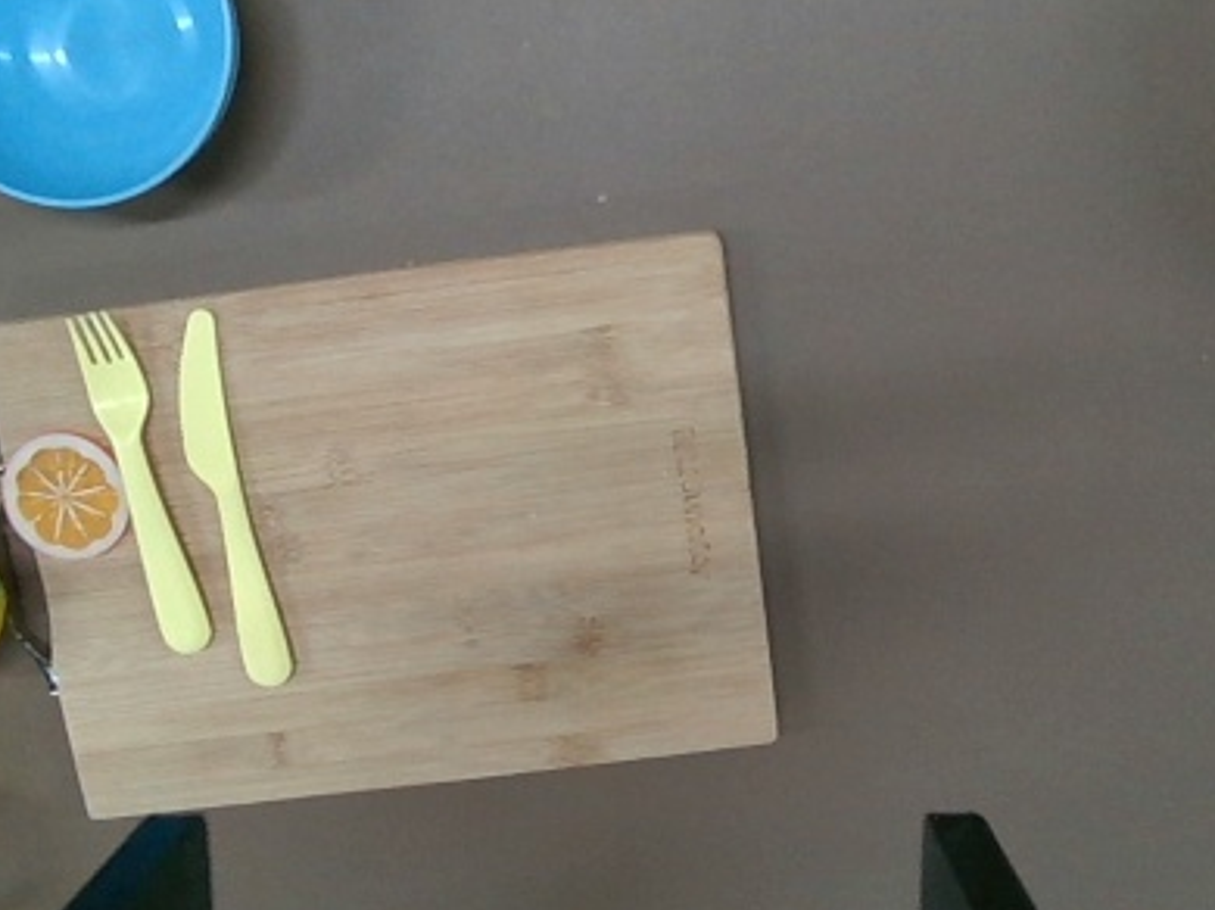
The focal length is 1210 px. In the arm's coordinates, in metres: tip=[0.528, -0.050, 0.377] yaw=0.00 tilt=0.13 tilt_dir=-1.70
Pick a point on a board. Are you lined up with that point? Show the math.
Board: at (390, 522)
Where the gripper would land: (635, 346)
Offset right in the image ≈ -0.111 m
Offset up in the image ≈ -0.077 m
Image right, in the arm's axes = (cos(yaw), sin(yaw)) = (cos(0.00), sin(0.00)) = (1.000, 0.000)
Image up, in the arm's axes = (-sin(yaw), cos(yaw)) = (0.000, 1.000)
Move = offset right × image right + offset up × image up = -0.111 × (1.000, 0.000) + (-0.077) × (0.000, 1.000) = (-0.111, -0.077) m
New position = tip + move = (0.528, -0.050) + (-0.111, -0.077) = (0.417, -0.127) m
Length of the move = √((-0.111)² + (-0.077)²) = 0.135 m
Lined up (within 0.02 m)? 0.135 ≥ 0.02, so no
